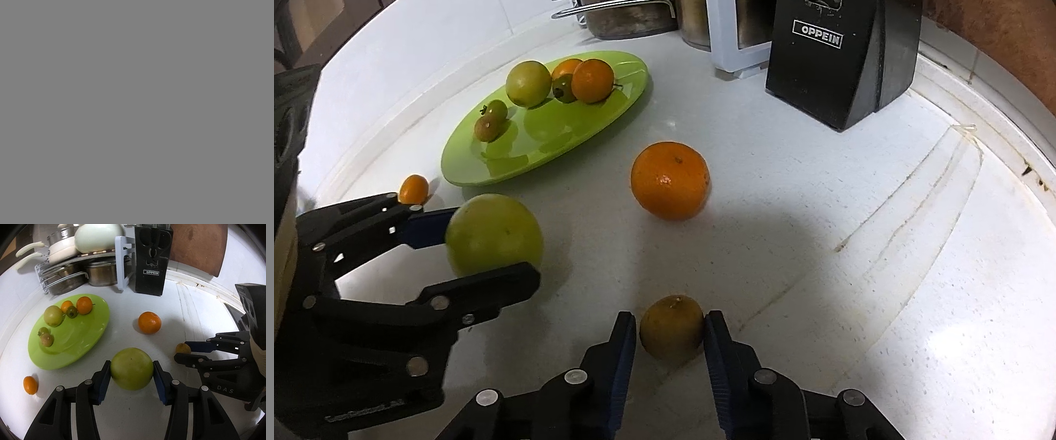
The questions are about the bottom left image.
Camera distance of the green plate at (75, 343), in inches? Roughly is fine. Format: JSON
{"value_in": 7}
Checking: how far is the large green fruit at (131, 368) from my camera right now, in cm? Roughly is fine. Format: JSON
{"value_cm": 9}
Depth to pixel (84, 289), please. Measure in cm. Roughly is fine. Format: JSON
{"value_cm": 32}
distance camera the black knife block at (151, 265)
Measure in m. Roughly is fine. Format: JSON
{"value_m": 0.21}
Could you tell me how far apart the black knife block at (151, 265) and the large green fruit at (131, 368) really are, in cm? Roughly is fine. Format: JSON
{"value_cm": 25}
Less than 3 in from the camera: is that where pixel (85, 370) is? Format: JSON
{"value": false}
